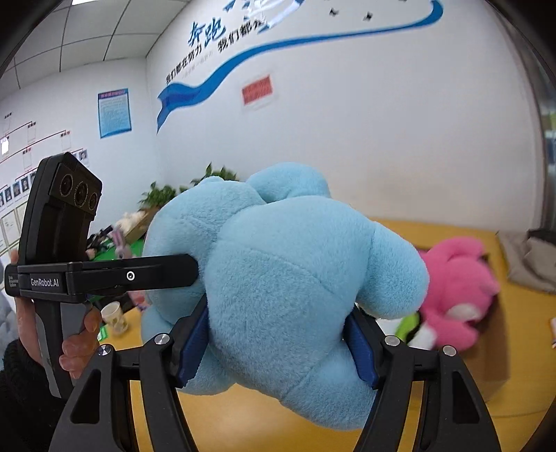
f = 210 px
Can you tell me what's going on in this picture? A black gripper holds a soft plush item above a wooden-coloured surface in a white-walled room, with a pink plush item and other things in the background.
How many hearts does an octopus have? Three hearts
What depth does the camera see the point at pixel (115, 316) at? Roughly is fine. 43 cm
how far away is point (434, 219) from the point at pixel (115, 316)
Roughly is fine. 114 cm
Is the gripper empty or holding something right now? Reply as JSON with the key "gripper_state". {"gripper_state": "holding something"}
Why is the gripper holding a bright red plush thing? It's light blue, not red.
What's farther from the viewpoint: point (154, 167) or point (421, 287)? point (154, 167)
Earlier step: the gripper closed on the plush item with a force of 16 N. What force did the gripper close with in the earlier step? The gripper closed with a force of 16 N.
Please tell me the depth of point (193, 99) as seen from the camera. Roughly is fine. 130 cm
